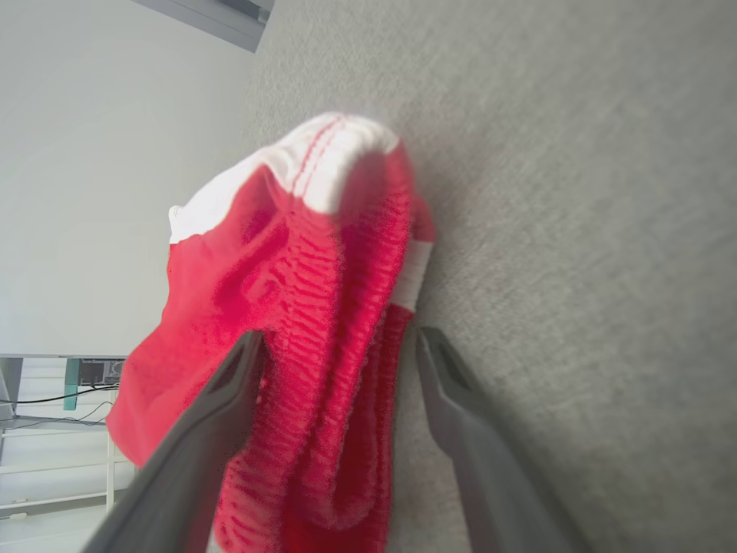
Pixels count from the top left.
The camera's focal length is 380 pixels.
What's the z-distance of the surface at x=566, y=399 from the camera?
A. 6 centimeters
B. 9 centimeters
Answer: A
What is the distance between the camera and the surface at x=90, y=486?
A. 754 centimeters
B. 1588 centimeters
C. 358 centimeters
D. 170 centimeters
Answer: D
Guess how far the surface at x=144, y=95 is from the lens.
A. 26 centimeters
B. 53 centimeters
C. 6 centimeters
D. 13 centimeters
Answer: B
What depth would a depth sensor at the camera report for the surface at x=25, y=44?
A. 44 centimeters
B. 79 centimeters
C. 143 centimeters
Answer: A
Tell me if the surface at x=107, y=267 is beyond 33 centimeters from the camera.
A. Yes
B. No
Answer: A
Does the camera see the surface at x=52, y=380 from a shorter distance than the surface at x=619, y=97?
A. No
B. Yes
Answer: A
